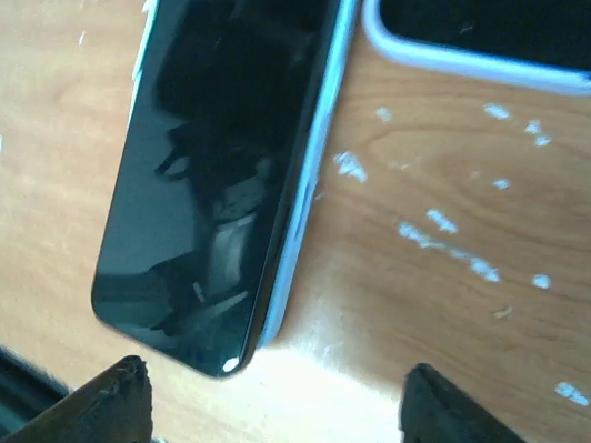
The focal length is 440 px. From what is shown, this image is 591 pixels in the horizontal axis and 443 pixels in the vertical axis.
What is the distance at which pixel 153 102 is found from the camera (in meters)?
0.156

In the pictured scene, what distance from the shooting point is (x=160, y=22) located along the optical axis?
157mm

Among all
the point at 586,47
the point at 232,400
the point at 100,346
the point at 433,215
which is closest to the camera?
the point at 586,47

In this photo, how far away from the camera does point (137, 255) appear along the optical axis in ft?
0.511

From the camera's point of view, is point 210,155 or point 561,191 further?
point 210,155

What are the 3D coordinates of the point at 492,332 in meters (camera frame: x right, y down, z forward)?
(0.058, 0.033, 0.130)

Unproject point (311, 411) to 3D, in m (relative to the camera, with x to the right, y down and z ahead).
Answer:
(0.005, 0.066, 0.150)

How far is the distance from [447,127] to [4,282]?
0.693 ft

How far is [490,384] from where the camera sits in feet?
0.427

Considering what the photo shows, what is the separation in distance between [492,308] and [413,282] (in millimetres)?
23

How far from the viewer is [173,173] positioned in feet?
0.496

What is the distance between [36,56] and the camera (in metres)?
0.200

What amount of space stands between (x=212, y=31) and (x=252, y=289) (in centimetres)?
8.8

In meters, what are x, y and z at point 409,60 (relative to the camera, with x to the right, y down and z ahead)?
(0.034, -0.049, 0.134)

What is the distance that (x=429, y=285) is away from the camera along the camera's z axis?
0.137 m

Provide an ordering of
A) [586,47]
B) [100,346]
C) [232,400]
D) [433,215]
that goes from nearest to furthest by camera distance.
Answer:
1. [586,47]
2. [433,215]
3. [232,400]
4. [100,346]

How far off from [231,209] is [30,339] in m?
0.134

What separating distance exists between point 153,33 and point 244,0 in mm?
38

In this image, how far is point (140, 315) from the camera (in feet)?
0.506

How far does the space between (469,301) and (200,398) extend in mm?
105

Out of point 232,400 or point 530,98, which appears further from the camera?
point 232,400

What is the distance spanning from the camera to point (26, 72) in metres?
0.203

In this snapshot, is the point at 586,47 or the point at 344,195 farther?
the point at 344,195
